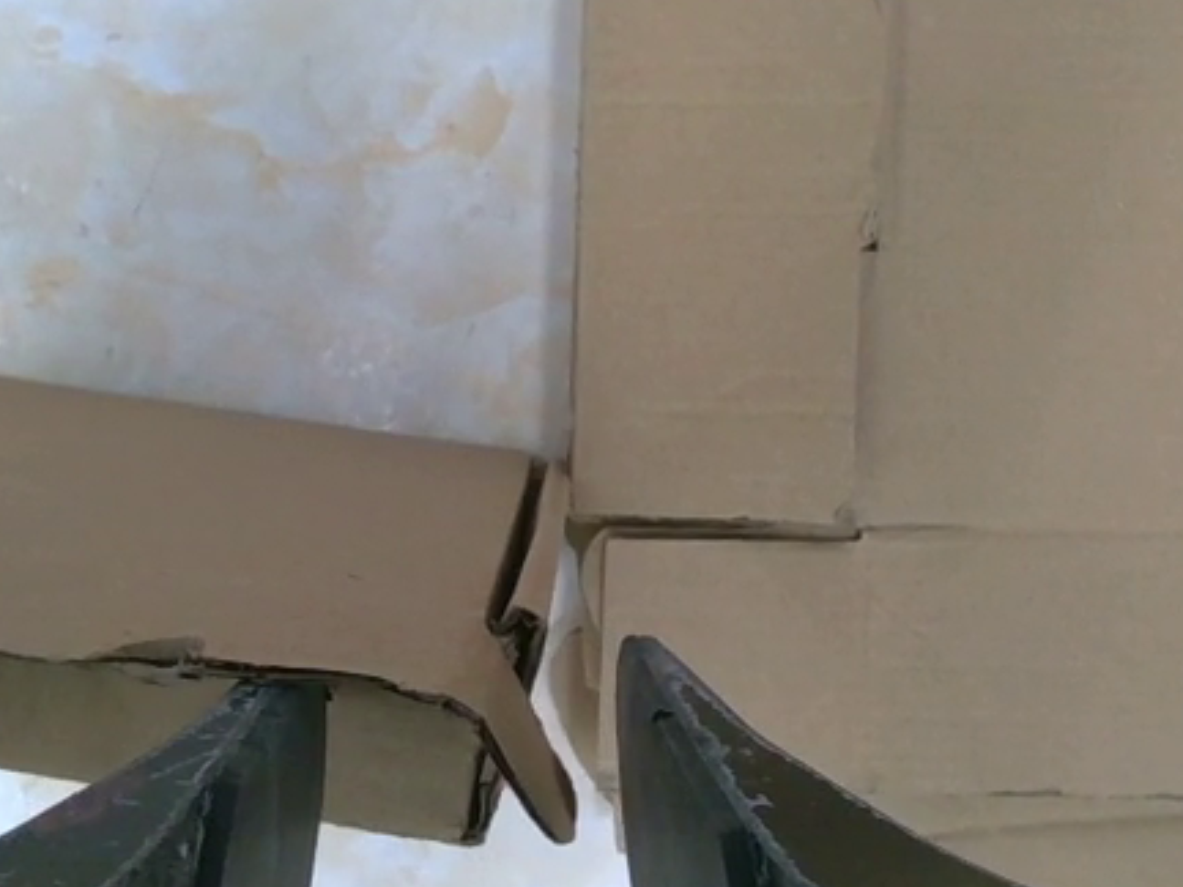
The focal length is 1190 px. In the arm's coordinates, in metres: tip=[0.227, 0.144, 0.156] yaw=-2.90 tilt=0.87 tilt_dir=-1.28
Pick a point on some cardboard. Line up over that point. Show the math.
Cardboard: at (190, 546)
Where the gripper would land: (470, 655)
Gap right in the picture ≈ -0.043 m
Gap up in the picture ≈ 0.012 m
Picture right, in the arm's axes = (cos(yaw), sin(yaw)) = (cos(-2.90), sin(-2.90)) = (-0.971, -0.239)
Picture up, in the arm's axes = (-sin(yaw), cos(yaw)) = (0.239, -0.971)
Move = gap right × picture right + gap up × picture up = -0.043 × (-0.971, -0.239) + 0.012 × (0.239, -0.971) = (0.045, -0.001) m
New position = tip + move = (0.227, 0.144) + (0.045, -0.001) = (0.272, 0.143) m
Distance to move = √(0.045² + (-0.001)²) = 0.045 m
Already lined up (within 0.02 m)? 0.045 ≥ 0.02, so no
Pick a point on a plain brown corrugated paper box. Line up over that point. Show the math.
Plain brown corrugated paper box: at (1118, 332)
Where the gripper would land: (470, 655)
Gap right in the picture ≈ 0.134 m
Gap up in the picture ≈ 0.056 m
Picture right, in the arm's axes = (cos(yaw), sin(yaw)) = (cos(-2.90), sin(-2.90)) = (-0.971, -0.239)
Picture up, in the arm's axes = (-sin(yaw), cos(yaw)) = (0.239, -0.971)
Move = gap right × picture right + gap up × picture up = 0.134 × (-0.971, -0.239) + 0.056 × (0.239, -0.971) = (-0.117, -0.086) m
New position = tip + move = (0.227, 0.144) + (-0.117, -0.086) = (0.110, 0.058) m
Distance to move = √((-0.117)² + (-0.086)²) = 0.145 m
Already lined up (within 0.02 m)? 0.145 ≥ 0.02, so no
